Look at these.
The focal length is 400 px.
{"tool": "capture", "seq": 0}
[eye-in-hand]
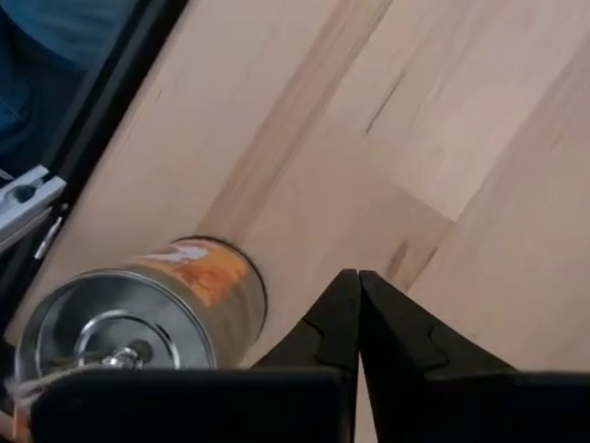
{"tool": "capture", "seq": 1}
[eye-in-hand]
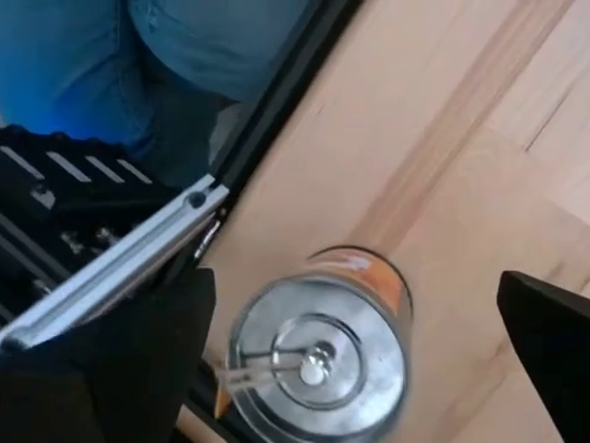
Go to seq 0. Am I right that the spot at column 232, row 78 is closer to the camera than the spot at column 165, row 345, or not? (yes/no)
No.
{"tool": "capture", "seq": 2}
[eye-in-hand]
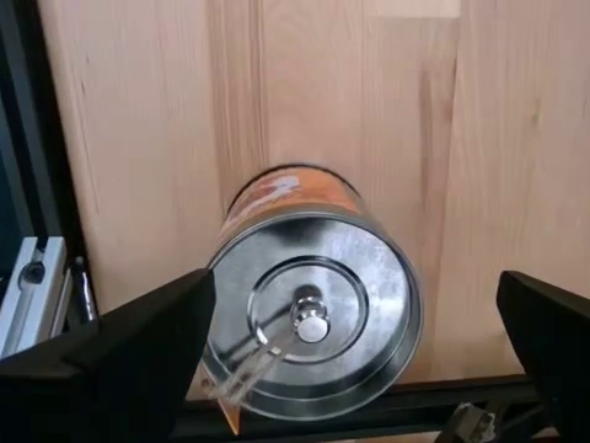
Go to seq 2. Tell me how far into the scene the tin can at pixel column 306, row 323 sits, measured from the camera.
Approx. 12.6 cm.
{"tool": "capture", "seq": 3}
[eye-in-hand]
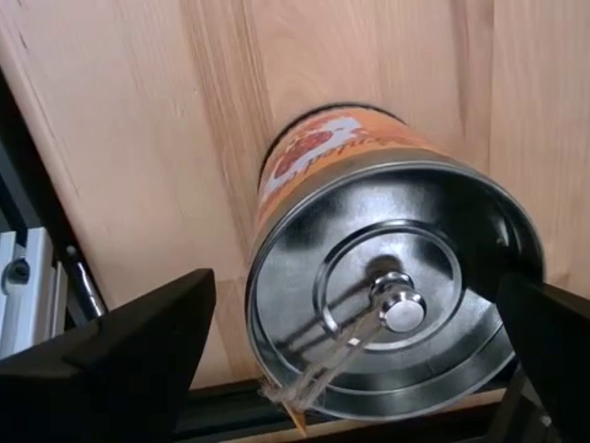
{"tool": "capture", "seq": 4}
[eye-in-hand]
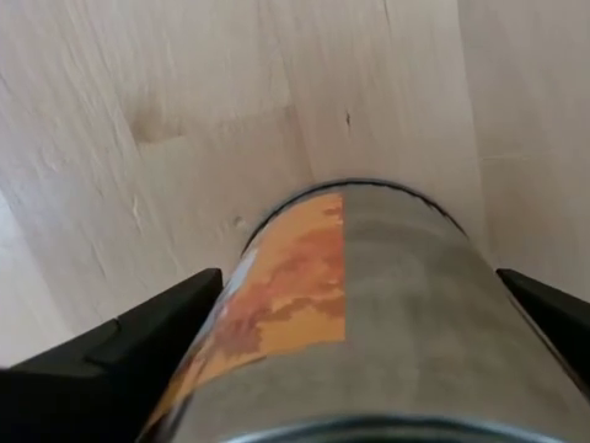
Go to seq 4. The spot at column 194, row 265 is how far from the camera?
Approx. 13.2 cm.
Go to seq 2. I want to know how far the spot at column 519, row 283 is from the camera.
Approx. 9.4 cm.
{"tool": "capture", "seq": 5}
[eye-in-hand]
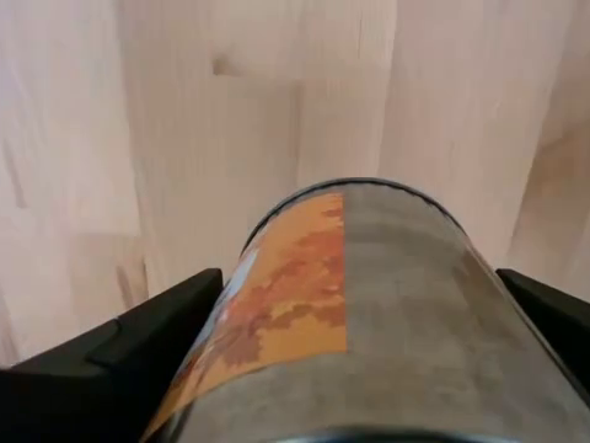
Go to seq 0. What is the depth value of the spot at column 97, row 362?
Approx. 15.4 cm.
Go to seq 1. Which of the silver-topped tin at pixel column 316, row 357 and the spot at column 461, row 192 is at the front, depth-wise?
The silver-topped tin at pixel column 316, row 357.
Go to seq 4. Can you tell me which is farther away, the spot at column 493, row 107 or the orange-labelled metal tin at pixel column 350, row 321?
The spot at column 493, row 107.
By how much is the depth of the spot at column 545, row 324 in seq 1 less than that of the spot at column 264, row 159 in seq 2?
12.3 cm.
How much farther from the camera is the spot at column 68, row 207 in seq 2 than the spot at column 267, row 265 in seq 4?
13.1 cm.
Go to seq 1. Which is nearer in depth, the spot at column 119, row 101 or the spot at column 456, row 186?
The spot at column 456, row 186.
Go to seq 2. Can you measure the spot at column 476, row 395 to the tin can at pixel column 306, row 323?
Approx. 17.0 cm.
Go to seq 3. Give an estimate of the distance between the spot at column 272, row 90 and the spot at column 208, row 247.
Approx. 7.8 cm.
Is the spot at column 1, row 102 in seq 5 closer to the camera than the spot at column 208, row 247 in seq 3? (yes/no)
No.
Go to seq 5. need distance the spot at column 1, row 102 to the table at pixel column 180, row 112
Approx. 9.7 cm.
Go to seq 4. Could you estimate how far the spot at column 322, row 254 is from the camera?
Approx. 7.9 cm.
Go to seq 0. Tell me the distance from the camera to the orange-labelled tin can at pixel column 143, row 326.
Approx. 15.2 cm.
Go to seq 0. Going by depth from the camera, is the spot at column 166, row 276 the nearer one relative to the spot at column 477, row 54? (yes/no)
Yes.
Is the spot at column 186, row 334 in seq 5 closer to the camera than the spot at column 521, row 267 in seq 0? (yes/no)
Yes.
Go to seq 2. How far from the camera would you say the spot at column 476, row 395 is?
Approx. 23.5 cm.
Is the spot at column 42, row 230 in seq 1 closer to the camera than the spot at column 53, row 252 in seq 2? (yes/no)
No.
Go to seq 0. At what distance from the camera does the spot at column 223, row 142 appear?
Approx. 23.4 cm.
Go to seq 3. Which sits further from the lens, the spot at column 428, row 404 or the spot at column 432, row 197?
The spot at column 428, row 404.
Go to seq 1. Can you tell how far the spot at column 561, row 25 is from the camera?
Approx. 20.5 cm.
